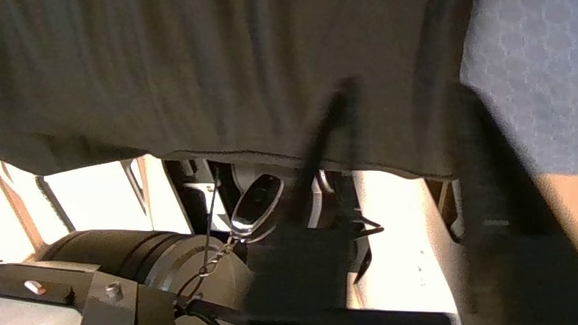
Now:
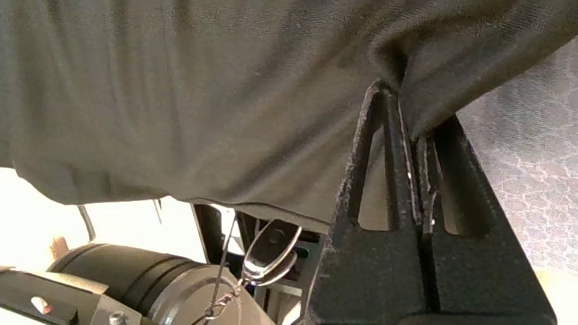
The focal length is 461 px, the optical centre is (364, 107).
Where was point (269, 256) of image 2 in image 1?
[254, 214]
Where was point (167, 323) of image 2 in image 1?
[163, 291]
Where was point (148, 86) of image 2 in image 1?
[114, 35]
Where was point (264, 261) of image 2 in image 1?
[250, 218]
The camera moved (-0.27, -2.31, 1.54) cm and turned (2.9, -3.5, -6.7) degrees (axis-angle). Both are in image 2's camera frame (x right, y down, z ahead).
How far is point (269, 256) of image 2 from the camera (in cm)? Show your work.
Same point in image 1: (254, 214)
Lens distortion: small
Corrected for the turn = (254, 214) rotated by (-2.9, 3.5, 6.7) degrees = (269, 225)
Shift in y = 225 − 256 = -31 px
Pixels from centre = 225 − 107 = 118 px
Depth = (focal length × move down − pixels from centre × move ahead) ÷ shift = (461 × (-2.31) − 118 × 1.54) ÷ (-31) = (-1064.91 − 181.72) ÷ (-31) = -1246.63 ÷ (-31) = 40.2 cm
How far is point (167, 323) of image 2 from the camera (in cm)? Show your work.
Same point in image 1: (163, 291)
Lens distortion: small
Corrected for the turn = (163, 291) rotated by (-2.9, 3.5, 6.7) degrees = (171, 290)
Shift in y = 290 − 323 = -33 px
Pixels from centre = 290 − 107 = 183 px
Depth = (focal length × move down − pixels from centre × move ahead) ÷ shift = (461 × (-2.31) − 183 × 1.54) ÷ (-33) = (-1064.91 − 281.82) ÷ (-33) = -1346.73 ÷ (-33) = 40.8 cm
